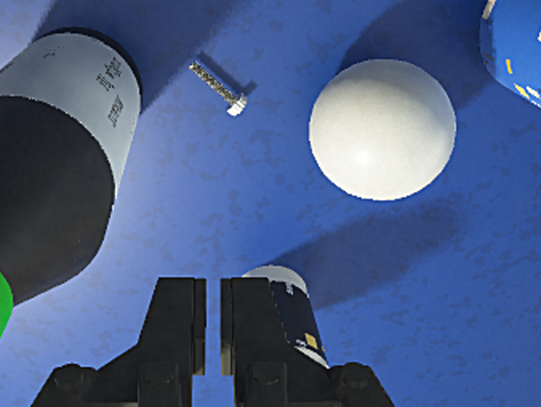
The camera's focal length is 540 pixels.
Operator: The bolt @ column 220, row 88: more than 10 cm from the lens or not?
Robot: Yes.
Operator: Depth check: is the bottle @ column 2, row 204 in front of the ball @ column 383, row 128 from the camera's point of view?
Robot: Yes.
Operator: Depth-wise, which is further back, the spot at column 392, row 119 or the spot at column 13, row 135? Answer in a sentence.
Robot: It's the spot at column 392, row 119.
